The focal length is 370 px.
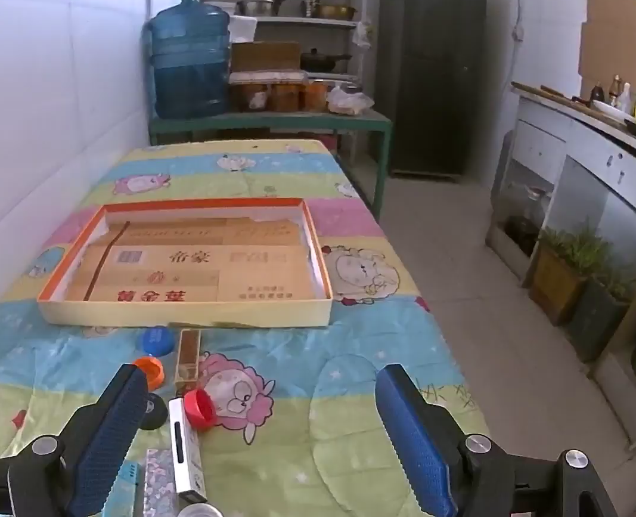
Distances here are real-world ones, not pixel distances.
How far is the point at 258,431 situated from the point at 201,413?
46 mm

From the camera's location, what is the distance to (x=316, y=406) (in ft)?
0.908

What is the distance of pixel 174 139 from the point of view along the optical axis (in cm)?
116.8

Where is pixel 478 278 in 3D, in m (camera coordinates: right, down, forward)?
(0.660, 0.077, 1.409)

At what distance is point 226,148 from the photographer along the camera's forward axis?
83.1 centimetres

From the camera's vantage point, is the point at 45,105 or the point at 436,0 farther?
the point at 436,0

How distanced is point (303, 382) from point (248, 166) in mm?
533

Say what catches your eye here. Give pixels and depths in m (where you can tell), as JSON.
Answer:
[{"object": "fridge", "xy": [432, 60], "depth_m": 1.886}, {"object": "small brown box", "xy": [189, 361], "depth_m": 0.280}, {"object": "orange cap", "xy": [150, 370]}, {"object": "black cap", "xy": [153, 415]}, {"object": "light-blue lighter", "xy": [119, 512], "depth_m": 0.169}, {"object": "shallow cardboard box lid", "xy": [187, 315], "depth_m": 0.322}]

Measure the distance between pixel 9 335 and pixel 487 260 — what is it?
1.655 metres

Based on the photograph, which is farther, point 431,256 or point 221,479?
point 431,256

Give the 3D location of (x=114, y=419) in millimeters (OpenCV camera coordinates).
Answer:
(-51, 42, 78)

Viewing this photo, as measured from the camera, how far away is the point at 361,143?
2.460 metres

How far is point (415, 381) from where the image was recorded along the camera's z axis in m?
0.306

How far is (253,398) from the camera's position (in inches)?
10.87

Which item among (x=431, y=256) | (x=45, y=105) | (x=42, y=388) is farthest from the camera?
(x=431, y=256)

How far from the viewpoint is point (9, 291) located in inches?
13.28

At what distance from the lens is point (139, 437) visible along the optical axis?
22.9cm

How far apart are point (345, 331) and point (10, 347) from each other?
1.137ft
